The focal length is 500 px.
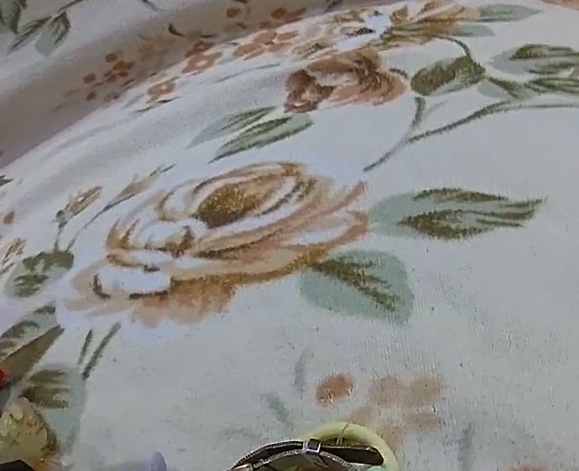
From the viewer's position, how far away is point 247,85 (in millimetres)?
378

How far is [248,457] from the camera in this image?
14.2cm

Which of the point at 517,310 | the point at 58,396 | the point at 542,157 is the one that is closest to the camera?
the point at 517,310

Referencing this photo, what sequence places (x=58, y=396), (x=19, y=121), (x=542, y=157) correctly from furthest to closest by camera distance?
(x=19, y=121), (x=542, y=157), (x=58, y=396)

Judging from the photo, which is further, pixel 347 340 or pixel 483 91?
pixel 483 91

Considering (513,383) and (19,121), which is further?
(19,121)

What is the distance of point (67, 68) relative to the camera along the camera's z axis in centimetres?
42.9

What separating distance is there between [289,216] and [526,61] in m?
0.220

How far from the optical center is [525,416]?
0.433ft

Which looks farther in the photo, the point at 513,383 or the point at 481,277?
the point at 481,277

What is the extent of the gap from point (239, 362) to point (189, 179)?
15.2 cm

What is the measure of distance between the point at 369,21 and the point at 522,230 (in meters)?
0.280

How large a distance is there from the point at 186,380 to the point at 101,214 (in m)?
0.169

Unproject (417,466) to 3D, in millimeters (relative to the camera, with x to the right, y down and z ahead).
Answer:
(38, 66, 132)

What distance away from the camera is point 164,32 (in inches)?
16.84

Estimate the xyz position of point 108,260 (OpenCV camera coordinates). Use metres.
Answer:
(-0.101, 0.010, 0.270)

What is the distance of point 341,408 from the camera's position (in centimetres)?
15.5

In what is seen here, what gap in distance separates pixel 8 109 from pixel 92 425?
382mm

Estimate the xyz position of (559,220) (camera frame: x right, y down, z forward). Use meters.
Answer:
(0.113, -0.012, 0.192)

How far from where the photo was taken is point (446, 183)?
9.12 inches

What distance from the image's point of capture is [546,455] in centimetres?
12.0

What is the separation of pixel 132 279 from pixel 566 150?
232mm

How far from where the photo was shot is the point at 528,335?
15.4 centimetres
